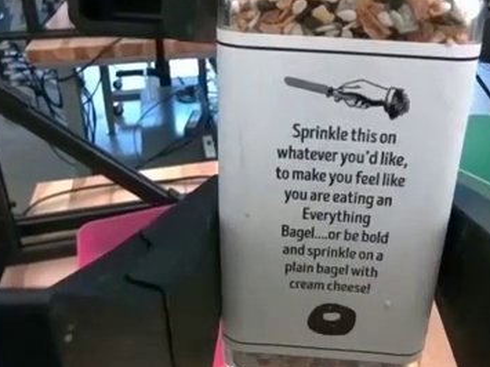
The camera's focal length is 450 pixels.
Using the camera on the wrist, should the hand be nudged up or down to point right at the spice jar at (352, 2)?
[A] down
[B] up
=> B
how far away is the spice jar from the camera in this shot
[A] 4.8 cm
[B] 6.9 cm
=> B
